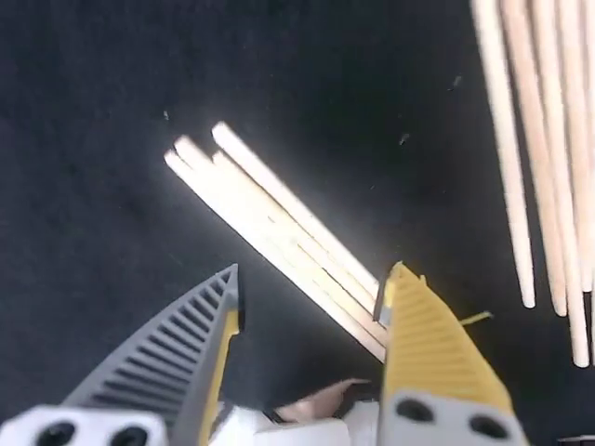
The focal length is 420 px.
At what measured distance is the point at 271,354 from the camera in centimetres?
18.2

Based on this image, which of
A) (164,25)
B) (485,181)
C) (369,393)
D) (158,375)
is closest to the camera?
(158,375)

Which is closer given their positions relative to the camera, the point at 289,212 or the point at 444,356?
the point at 444,356

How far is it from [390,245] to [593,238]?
76mm

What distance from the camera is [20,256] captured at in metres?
0.160

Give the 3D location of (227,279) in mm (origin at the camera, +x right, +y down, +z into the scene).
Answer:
(-17, 18, 121)

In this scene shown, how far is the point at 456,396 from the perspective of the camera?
80 mm

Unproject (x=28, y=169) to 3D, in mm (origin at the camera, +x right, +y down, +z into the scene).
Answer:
(-89, -16, 146)

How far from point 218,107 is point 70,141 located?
0.051m

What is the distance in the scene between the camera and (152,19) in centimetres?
12.7

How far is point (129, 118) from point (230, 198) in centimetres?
4.2

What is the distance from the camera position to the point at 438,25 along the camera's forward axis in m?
0.130

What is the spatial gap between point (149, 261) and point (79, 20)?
0.276 ft

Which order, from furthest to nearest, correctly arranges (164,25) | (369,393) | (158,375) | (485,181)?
(369,393) > (485,181) > (164,25) > (158,375)

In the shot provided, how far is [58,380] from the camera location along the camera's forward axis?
18.7cm

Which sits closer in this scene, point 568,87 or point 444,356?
point 444,356

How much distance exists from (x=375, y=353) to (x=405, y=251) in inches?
2.03

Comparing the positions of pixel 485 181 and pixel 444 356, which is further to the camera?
pixel 485 181

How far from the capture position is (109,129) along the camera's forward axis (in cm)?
14.0

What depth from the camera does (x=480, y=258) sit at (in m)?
0.163

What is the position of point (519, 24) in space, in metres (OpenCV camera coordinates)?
(0.071, -0.059, 0.130)

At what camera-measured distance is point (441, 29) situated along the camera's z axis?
0.427ft

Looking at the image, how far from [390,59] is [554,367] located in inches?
6.09
